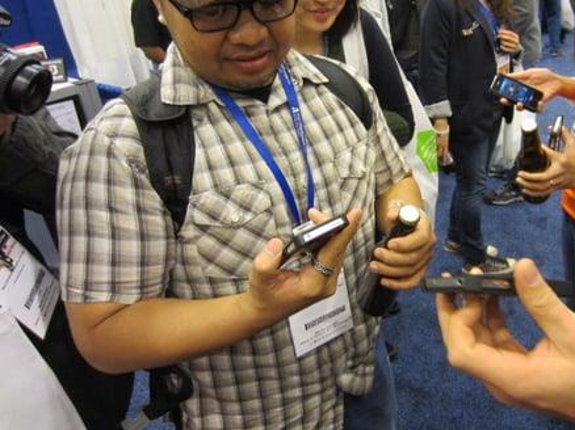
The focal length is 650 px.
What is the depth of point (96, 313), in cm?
66.4
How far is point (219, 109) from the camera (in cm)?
74.1
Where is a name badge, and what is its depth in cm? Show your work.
Pixel: (322, 320)
Edges: (294, 351), (347, 286)
Apparent span = √((347 − 294)² + (351 − 286)²) = 84 px
Physical span ≈ 10.4 cm
Distance = focal length × physical span / apparent span = 650 × 10.4 / 84 = 80.5 cm
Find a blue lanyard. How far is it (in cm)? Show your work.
Pixel: (265, 150)
Edges: (219, 87), (301, 222)
Apparent span = √((301 − 219)² + (222 − 87)²) = 158 px
Physical span ≈ 18.1 cm
Distance = focal length × physical span / apparent span = 650 × 18.1 / 158 = 74.5 cm
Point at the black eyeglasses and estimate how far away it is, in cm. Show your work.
Pixel: (234, 9)
Edges: (183, 15), (296, 5)
Apparent span = √((296 − 183)² + (15 − 5)²) = 113 px
Physical span ≈ 12.0 cm
Distance = focal length × physical span / apparent span = 650 × 12.0 / 113 = 69.0 cm
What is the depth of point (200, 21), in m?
0.680
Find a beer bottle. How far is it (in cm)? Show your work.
Pixel: (372, 279)
Edges: (368, 313), (410, 205)
Apparent span = √((410 − 368)² + (313 − 205)²) = 116 px
Physical span ≈ 14.7 cm
Distance = focal length × physical span / apparent span = 650 × 14.7 / 116 = 82.4 cm
